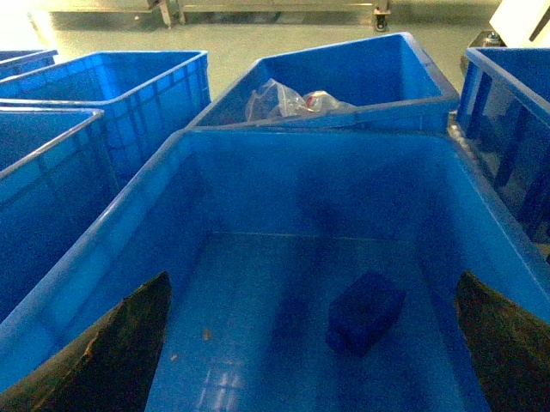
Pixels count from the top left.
### how far behind the point at (455, 101), depth-wise, is the point at (209, 245) in inches?
3 inches

### Need the farther of the point at (177, 69) and the point at (39, 202) from the camera.
The point at (177, 69)

### Judge whether the point at (526, 314) lies more than 2 inches away from the camera. Answer yes or no.
Yes

